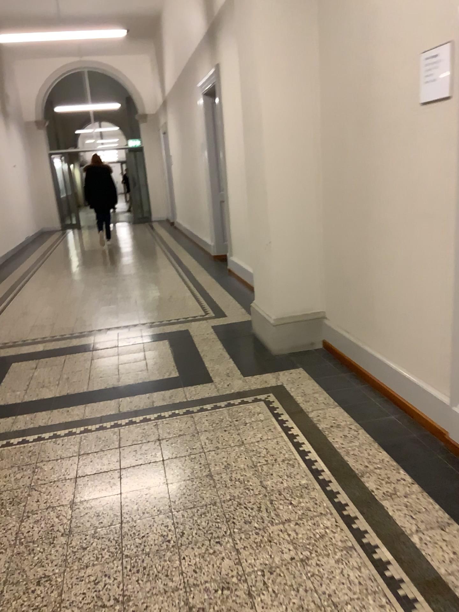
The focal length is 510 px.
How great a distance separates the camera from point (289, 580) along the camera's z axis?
164cm

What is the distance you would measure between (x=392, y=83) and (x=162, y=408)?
212 centimetres

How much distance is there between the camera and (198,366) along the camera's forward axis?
349cm

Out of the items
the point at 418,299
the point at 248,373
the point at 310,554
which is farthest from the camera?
the point at 248,373

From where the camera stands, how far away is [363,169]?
2873 mm

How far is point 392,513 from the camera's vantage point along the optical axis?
1909 millimetres

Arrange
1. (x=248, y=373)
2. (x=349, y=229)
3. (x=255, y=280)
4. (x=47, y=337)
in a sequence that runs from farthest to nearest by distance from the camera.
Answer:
(x=47, y=337)
(x=255, y=280)
(x=248, y=373)
(x=349, y=229)

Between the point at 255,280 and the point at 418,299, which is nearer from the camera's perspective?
the point at 418,299

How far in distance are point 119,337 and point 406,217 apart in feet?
8.45

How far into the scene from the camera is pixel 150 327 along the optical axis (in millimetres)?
4387

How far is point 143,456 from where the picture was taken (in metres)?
2.48

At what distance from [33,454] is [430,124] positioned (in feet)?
8.08

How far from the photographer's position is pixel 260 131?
3387 mm

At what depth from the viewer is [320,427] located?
8.50 feet

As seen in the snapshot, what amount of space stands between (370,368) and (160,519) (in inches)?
62.5

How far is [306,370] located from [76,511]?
171 centimetres

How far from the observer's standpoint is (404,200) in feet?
8.20

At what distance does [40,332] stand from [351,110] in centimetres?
311

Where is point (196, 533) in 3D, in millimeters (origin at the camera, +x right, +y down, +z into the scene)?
(-122, 880, 1915)

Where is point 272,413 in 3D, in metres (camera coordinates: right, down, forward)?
(0.24, 0.63, 2.80)

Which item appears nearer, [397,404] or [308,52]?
[397,404]

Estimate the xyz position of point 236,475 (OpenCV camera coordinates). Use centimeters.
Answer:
(4, 78, 225)

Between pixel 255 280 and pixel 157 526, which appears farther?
pixel 255 280
